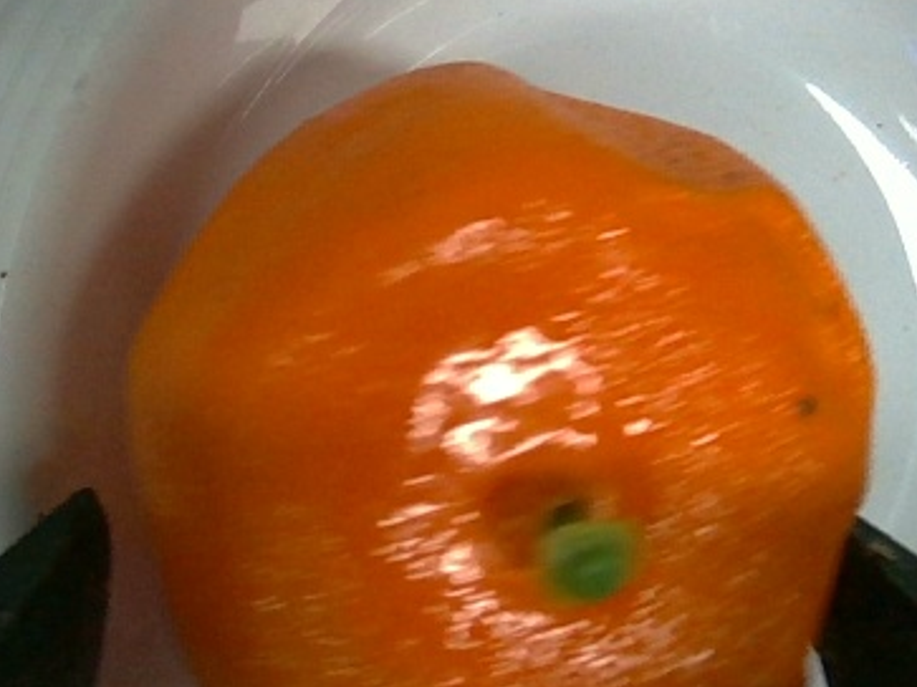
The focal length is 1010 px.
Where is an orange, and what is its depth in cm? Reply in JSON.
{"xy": [501, 372], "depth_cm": 8.1}
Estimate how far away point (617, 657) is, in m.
0.08
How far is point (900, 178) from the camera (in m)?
0.15
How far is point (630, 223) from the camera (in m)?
0.08
